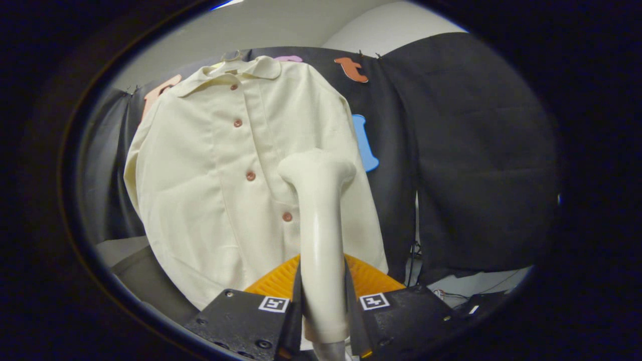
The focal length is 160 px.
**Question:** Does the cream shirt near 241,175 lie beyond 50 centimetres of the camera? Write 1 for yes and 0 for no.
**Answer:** 0

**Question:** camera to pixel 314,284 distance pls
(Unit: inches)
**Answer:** 3.8 inches

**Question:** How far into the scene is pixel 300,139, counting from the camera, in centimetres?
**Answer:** 26.5 centimetres

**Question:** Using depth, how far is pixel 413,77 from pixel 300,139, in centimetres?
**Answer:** 97.1 centimetres

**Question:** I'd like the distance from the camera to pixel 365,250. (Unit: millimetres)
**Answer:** 247 millimetres

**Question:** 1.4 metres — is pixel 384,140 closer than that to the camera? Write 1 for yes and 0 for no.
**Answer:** 1

